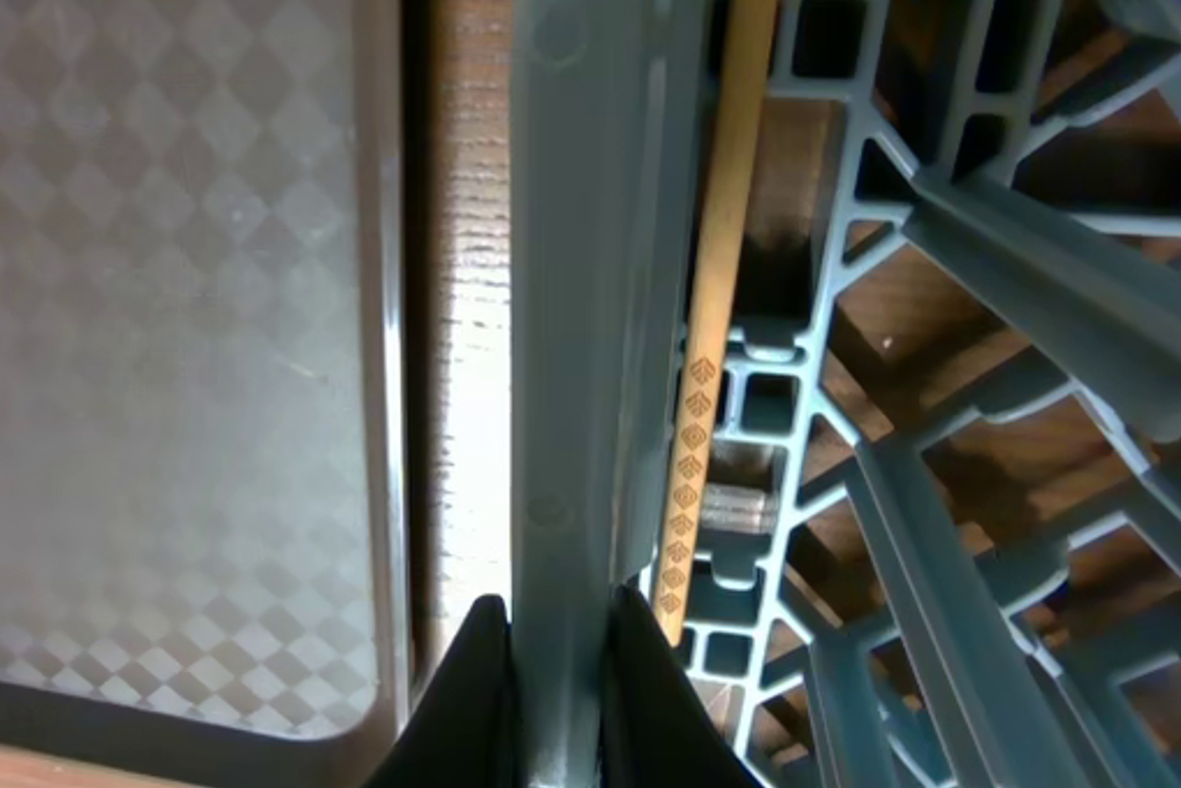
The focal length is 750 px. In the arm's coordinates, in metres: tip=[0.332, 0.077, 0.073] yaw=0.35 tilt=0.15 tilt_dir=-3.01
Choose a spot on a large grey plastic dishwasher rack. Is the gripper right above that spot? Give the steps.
Large grey plastic dishwasher rack: at (561, 316)
Going straight down, the gripper lands at: (540, 657)
Offset right in the image ≈ 0.005 m
Offset up in the image ≈ 0.050 m
Image right, in the arm's axes = (cos(yaw), sin(yaw)) = (cos(0.35), sin(0.35)) = (0.939, 0.343)
Image up, in the arm's axes = (-sin(yaw), cos(yaw)) = (-0.343, 0.939)
Move = offset right · image right + offset up · image up = 0.005 · (0.939, 0.343) + 0.050 · (-0.343, 0.939) = (-0.012, 0.049) m
Goal = tip + move = (0.332, 0.077) + (-0.012, 0.049) = (0.320, 0.126) m
Distance to move = √((-0.012)² + 0.049²) = 0.050 m
Lined up (within 0.02 m)? 0.050 ≥ 0.02, so no
